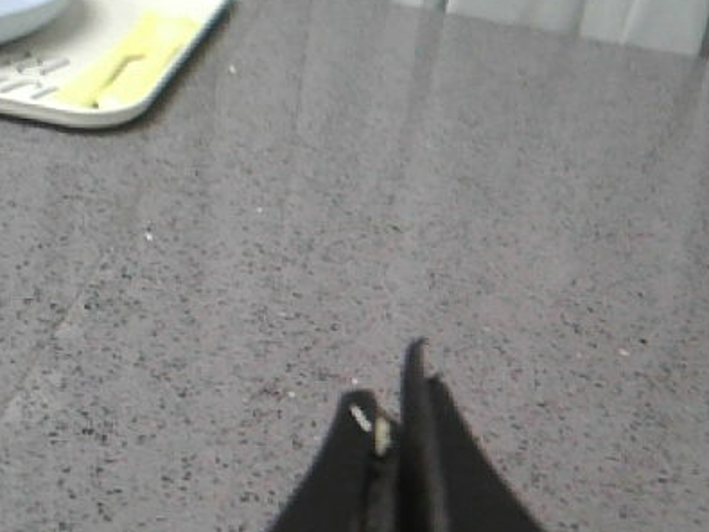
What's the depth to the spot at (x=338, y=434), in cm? Around 10.0 cm.
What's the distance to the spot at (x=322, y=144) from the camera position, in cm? Around 49.4 cm.
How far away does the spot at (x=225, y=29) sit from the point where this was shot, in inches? It's roughly 24.3 in from the lens.
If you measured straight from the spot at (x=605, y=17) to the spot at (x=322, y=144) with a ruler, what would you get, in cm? 34.7 cm
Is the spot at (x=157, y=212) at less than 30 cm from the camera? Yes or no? No
